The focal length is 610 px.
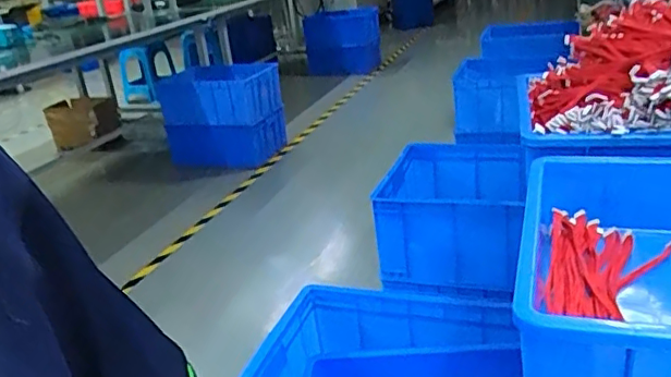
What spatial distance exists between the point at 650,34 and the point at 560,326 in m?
0.513

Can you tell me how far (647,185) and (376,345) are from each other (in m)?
0.568

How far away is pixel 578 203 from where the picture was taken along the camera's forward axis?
0.670 m

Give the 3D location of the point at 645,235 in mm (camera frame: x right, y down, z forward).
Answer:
(297, 45, 587)

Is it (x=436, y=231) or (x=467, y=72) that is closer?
(x=436, y=231)

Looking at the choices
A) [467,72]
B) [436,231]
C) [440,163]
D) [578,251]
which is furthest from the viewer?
[467,72]

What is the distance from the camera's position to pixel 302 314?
1113mm

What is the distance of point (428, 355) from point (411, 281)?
51.6cm

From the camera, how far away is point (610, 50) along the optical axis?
787mm

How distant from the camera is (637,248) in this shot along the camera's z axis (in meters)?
0.572

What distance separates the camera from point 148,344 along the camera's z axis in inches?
14.82

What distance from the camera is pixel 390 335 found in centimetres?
106.3

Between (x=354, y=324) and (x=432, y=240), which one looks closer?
(x=354, y=324)

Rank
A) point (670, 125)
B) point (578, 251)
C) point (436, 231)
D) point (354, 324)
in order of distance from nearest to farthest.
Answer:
point (578, 251)
point (670, 125)
point (354, 324)
point (436, 231)

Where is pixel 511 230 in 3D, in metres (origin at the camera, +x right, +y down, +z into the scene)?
(0.394, 0.094, 1.369)

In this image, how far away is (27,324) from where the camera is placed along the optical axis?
9.69 inches

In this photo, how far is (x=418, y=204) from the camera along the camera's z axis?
58.96 inches

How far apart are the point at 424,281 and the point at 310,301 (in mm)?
485

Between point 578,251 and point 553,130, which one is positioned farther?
point 553,130

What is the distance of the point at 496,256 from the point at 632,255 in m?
0.855

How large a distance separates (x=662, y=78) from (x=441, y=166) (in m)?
1.105

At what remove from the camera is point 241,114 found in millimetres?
2780

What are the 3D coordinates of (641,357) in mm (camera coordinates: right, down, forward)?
(185, 103, 371)
